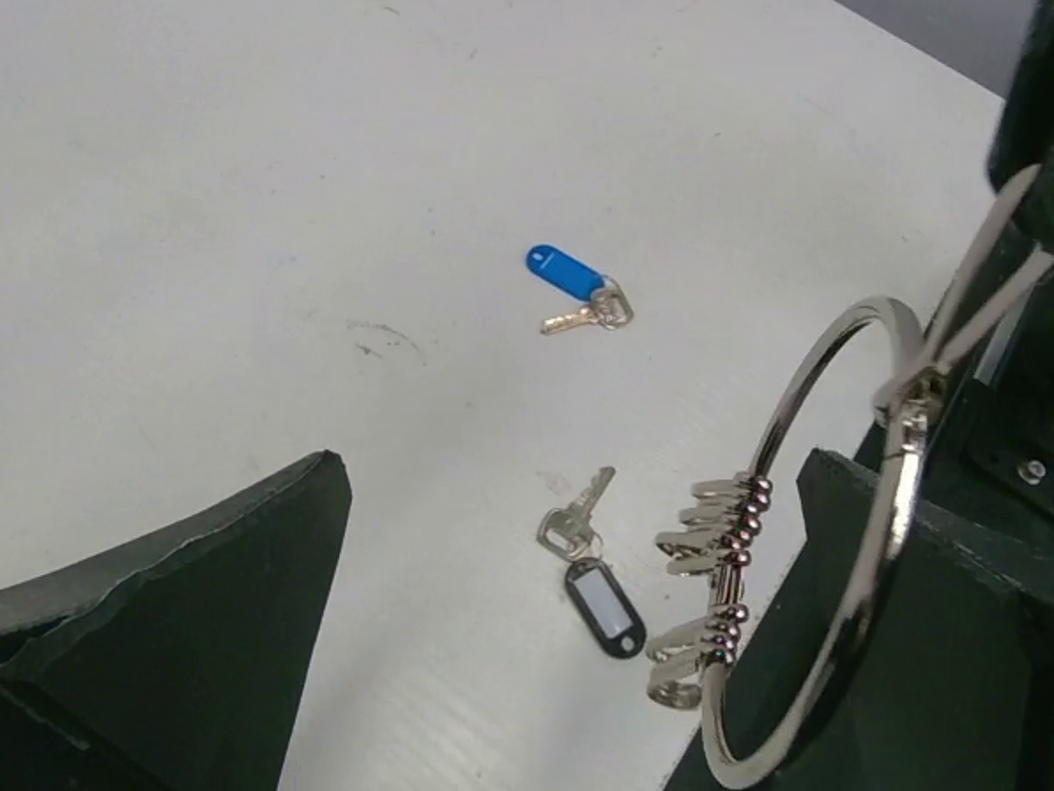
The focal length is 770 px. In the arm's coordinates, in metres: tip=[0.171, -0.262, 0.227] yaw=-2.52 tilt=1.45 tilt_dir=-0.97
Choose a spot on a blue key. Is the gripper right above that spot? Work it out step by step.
Blue key: at (552, 264)
Spot straight below the gripper: (494, 679)
Gap right in the picture ≈ 0.016 m
Gap up in the picture ≈ 0.222 m
Picture right, in the arm's axes = (cos(yaw), sin(yaw)) = (cos(-2.52), sin(-2.52)) = (-0.813, -0.582)
Picture up, in the arm's axes = (-sin(yaw), cos(yaw)) = (0.582, -0.813)
Move = gap right × picture right + gap up × picture up = 0.016 × (-0.813, -0.582) + 0.222 × (0.582, -0.813) = (0.116, -0.190) m
New position = tip + move = (0.171, -0.262) + (0.116, -0.190) = (0.287, -0.452) m
Length of the move = √(0.116² + (-0.190)²) = 0.223 m
Lined up (within 0.02 m)? 0.223 ≥ 0.02, so no
